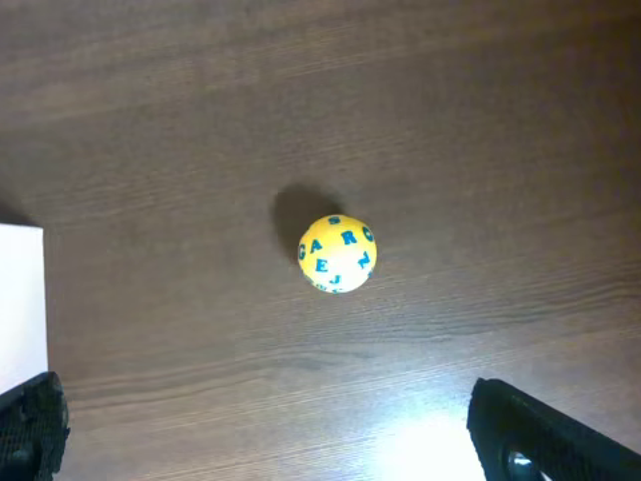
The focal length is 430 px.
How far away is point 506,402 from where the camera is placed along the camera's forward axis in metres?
0.087

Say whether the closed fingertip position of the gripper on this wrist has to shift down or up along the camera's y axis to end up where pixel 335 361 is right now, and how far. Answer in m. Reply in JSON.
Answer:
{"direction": "down", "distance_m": 0.078}

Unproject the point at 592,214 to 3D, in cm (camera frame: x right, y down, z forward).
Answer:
(26.2, -2.5, 44.9)

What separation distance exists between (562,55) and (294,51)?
26.6cm

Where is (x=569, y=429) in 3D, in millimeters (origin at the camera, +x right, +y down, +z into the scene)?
(39, 30, 73)

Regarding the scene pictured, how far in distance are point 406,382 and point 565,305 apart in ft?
0.563

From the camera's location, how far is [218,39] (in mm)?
403

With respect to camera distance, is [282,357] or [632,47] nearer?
[282,357]

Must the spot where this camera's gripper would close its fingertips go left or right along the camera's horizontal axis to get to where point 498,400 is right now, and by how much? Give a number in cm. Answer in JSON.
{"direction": "right", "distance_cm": 4.6}

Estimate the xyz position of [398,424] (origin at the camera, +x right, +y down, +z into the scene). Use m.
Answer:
(0.072, 0.172, 0.414)

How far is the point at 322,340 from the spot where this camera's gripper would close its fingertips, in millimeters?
318

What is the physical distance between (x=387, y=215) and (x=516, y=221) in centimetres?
12.5

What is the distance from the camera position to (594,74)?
17.91 inches

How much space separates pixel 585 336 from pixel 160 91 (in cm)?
46.8

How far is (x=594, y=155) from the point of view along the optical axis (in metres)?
0.452

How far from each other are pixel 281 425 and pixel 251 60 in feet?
1.126

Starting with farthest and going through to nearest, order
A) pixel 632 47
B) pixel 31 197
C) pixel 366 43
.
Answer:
1. pixel 632 47
2. pixel 366 43
3. pixel 31 197

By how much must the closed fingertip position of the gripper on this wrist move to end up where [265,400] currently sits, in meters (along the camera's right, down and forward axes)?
(-0.041, 0.113, 0.303)

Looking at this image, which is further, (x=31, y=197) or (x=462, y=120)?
(x=462, y=120)

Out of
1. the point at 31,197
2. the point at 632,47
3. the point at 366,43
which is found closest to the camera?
the point at 31,197

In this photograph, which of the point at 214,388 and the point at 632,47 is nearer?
the point at 214,388

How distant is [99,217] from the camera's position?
1.248 ft

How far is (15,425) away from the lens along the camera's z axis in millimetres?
70

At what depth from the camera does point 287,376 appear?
0.401 meters

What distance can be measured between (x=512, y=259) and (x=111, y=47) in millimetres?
432

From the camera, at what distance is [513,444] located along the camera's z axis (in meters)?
0.085

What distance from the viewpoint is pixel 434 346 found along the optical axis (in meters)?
0.422
